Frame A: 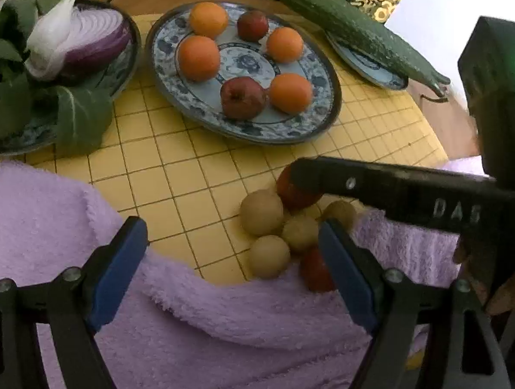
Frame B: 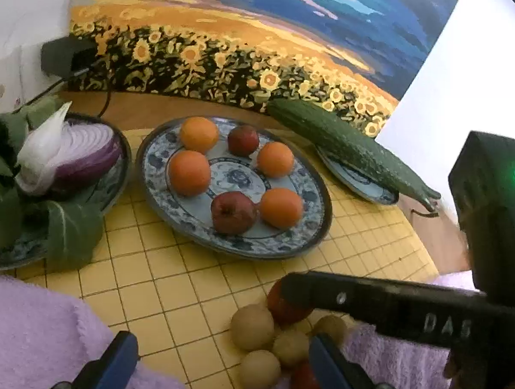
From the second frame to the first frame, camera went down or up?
Down
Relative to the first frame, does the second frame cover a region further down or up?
Up
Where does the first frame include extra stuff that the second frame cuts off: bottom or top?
Bottom
